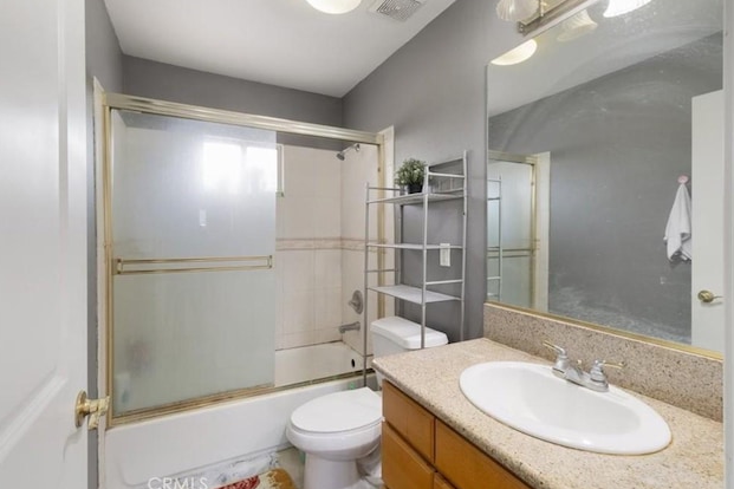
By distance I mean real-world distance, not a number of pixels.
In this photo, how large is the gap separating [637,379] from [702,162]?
604 mm

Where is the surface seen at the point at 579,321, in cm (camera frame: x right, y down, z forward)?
(71, 26, 111)

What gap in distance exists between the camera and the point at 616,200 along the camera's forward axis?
1026 mm

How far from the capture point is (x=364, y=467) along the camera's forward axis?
1.64 meters

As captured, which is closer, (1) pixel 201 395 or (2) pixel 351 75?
(1) pixel 201 395

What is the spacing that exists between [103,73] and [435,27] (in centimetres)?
172

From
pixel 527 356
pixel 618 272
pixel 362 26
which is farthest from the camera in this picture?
pixel 362 26

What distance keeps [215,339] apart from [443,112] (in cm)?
182

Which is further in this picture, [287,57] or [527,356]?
[287,57]

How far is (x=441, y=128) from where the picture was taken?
1756 millimetres

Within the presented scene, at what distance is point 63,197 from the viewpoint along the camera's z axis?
1.95 feet

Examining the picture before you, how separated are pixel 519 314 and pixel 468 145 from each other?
2.64 feet

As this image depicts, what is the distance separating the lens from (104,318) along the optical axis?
167 cm

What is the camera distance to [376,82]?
7.78ft

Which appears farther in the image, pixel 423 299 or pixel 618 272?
pixel 423 299

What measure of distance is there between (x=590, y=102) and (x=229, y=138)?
178 cm

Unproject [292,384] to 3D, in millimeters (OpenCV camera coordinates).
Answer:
(-457, 864, 2081)

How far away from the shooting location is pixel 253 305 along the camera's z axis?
208 cm

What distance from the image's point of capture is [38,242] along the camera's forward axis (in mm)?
502

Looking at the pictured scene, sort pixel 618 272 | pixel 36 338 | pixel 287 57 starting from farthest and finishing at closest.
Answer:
pixel 287 57, pixel 618 272, pixel 36 338

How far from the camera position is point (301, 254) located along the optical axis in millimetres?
2903

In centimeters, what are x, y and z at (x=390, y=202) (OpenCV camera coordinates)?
(15, -26, 205)

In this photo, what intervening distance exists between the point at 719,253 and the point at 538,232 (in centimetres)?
51
